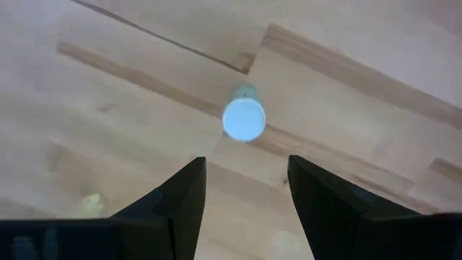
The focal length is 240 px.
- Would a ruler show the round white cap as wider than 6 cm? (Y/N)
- N
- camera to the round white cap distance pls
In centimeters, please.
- 14.1 cm
